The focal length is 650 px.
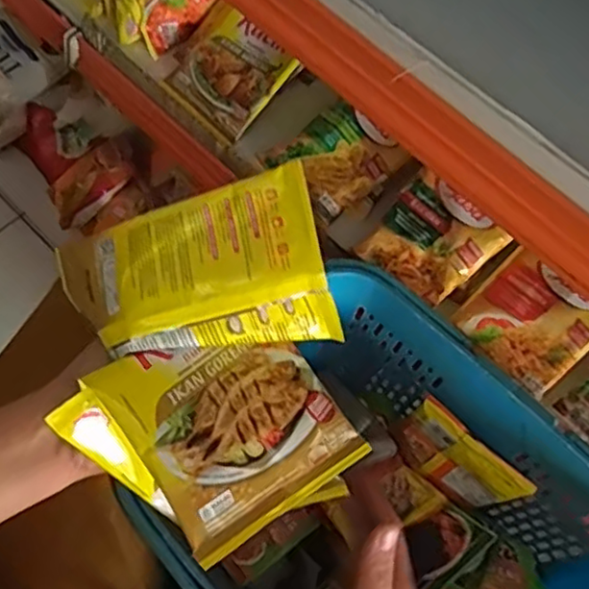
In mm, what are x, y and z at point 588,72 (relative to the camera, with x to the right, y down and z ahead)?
(291, -219, 668)

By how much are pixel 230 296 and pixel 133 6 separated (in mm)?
441

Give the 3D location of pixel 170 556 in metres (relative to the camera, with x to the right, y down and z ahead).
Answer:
(-0.085, 0.180, 0.434)

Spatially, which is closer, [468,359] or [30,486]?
[30,486]

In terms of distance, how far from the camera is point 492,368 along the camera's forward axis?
0.528 meters

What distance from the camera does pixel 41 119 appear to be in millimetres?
1015

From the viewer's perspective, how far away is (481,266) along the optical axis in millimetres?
574

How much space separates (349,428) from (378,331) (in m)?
0.265

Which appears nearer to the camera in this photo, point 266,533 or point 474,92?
point 474,92

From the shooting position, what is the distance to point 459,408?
0.566 m

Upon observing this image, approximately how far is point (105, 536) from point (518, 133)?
359 mm

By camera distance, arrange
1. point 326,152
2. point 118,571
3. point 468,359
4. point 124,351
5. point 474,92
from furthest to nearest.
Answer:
point 326,152 → point 468,359 → point 118,571 → point 474,92 → point 124,351

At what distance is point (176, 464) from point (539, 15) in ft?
1.904

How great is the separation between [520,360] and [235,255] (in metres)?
0.339

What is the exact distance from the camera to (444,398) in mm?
574

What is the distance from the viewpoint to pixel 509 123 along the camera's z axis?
348mm

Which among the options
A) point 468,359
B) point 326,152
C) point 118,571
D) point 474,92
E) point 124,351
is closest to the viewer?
point 124,351

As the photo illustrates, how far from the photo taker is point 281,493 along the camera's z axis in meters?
0.303

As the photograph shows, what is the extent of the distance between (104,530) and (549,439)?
34.2 cm

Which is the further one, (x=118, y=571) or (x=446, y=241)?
(x=446, y=241)

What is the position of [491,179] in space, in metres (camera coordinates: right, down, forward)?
(0.110, -0.064, 0.373)

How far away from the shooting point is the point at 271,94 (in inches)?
25.01

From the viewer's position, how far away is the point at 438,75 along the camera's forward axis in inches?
13.80
